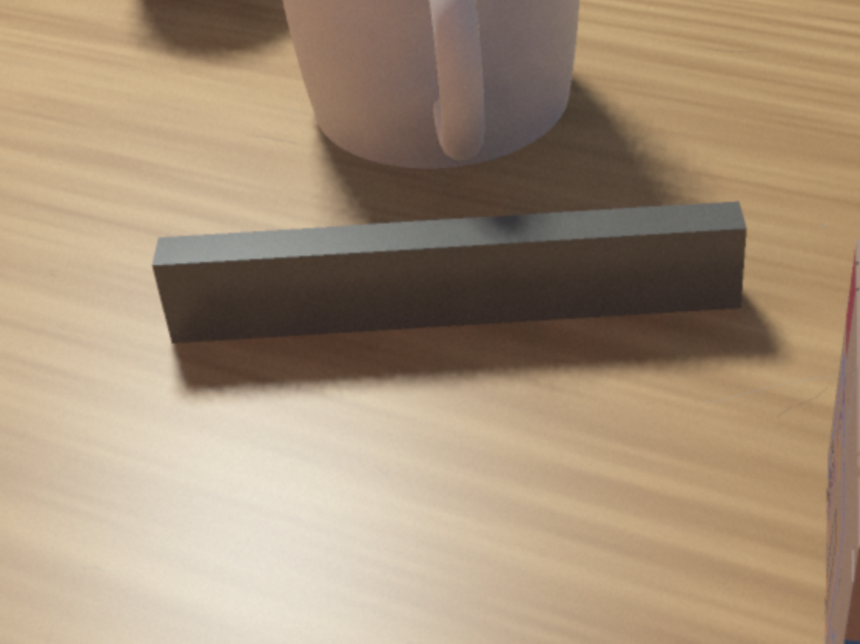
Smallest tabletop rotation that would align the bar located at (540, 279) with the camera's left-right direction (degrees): 0
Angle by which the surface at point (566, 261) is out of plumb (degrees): 0
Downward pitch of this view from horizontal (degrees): 40
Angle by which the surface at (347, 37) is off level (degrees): 87
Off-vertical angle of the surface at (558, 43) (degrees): 4
